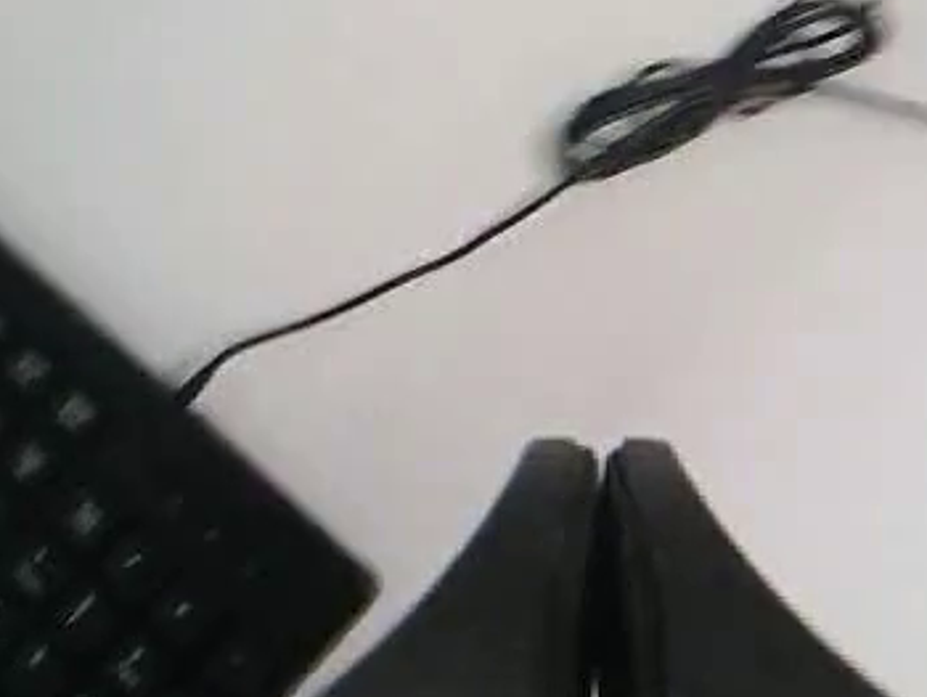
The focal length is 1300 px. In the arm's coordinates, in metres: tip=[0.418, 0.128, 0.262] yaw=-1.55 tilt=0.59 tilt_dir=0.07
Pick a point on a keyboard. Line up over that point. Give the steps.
Keyboard: at (30, 597)
Where the gripper would land: (601, 568)
Error right in the image ≈ -0.153 m
Error up in the image ≈ -0.009 m
Image right, in the arm's axes = (cos(yaw), sin(yaw)) = (cos(-1.55), sin(-1.55)) = (0.021, -1.000)
Image up, in the arm's axes = (-sin(yaw), cos(yaw)) = (1.000, 0.021)
Move = error right * image right + error up * image up = -0.153 * (0.021, -1.000) + (-0.009) * (1.000, 0.021) = (-0.012, 0.153) m
Target = tip + move = (0.418, 0.128) + (-0.012, 0.153) = (0.406, 0.281) m
Length of the move = sqrt((-0.012)^2 + 0.153^2) = 0.153 m
Lined up before the move (within 0.02 m)? 0.153 >= 0.02, so no
